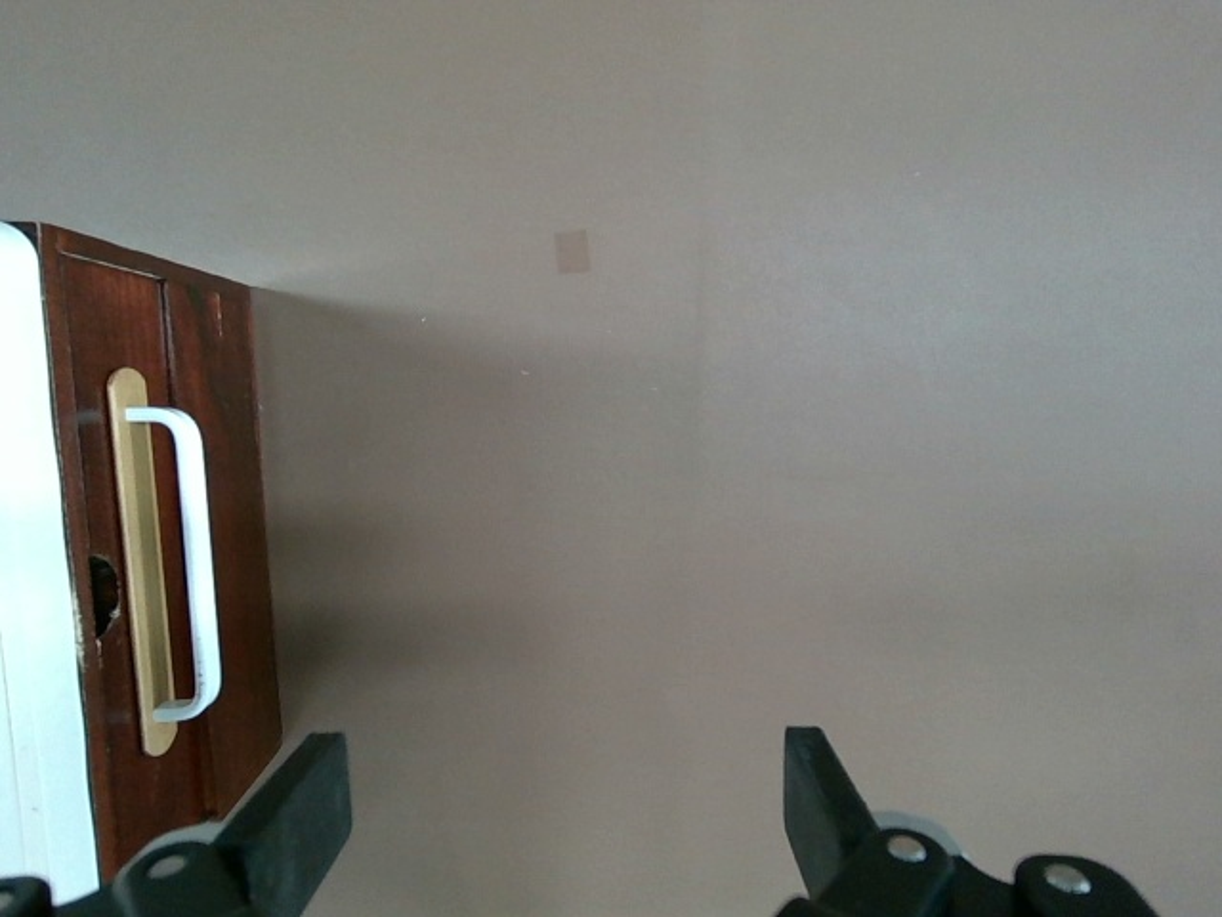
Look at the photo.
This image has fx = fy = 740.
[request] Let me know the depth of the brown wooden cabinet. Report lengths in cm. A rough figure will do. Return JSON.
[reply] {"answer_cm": 37}
